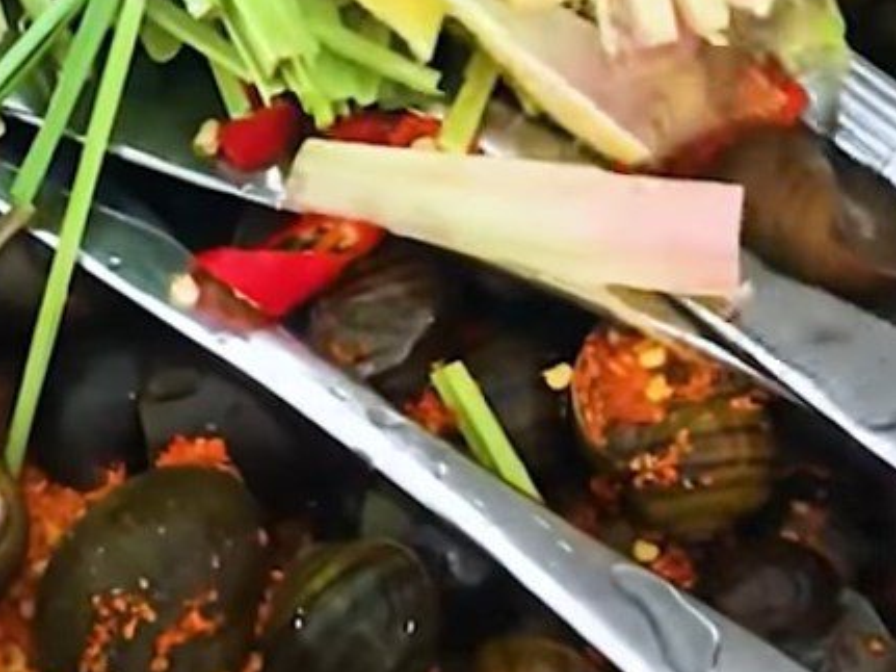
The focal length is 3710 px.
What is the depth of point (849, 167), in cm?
51.2
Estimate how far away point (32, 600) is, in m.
0.484
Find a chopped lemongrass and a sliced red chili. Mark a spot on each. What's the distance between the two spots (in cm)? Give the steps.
Chopped lemongrass: pixel (75, 225), depth ≈ 49.3 cm
Sliced red chili: pixel (292, 261), depth ≈ 50.1 cm
Difference in the image plane ≈ 2.9 cm
Depth difference = 50.1 - 49.3 = 0.8 cm
Distance = √(difference in the image plane² + depth difference²) = √(2.9² + 0.8²) = 3.0 cm
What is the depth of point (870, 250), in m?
0.497
